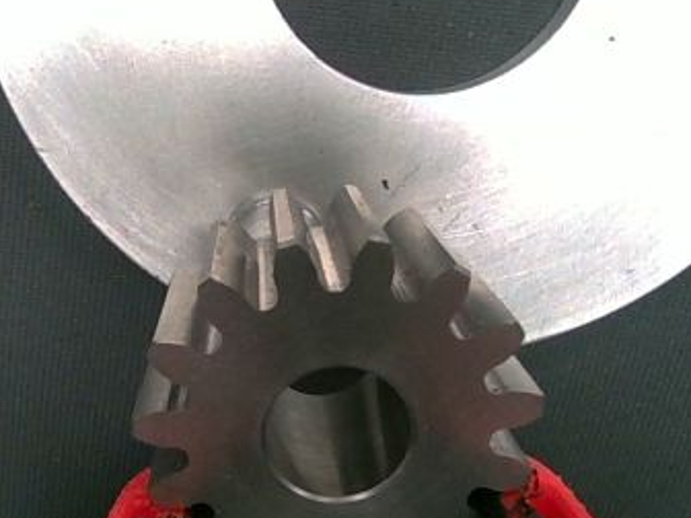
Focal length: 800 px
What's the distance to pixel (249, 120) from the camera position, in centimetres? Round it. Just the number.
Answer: 12
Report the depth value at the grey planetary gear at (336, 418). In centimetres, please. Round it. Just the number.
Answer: 9
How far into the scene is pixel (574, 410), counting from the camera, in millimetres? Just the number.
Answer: 142
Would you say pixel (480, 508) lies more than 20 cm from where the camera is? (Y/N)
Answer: N
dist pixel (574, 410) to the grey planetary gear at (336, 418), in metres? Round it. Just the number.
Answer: 0.06
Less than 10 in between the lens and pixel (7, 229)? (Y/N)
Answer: Y
